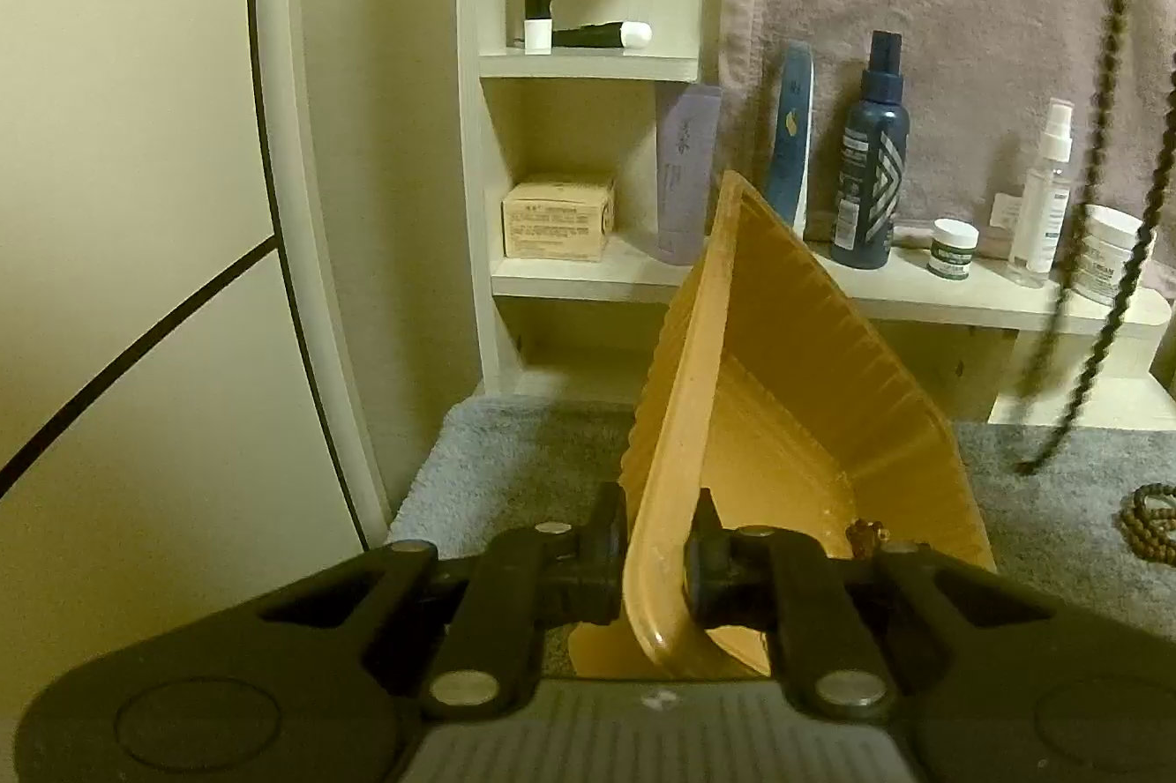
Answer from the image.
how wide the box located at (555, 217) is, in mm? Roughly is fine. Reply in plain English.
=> 69 millimetres or so.
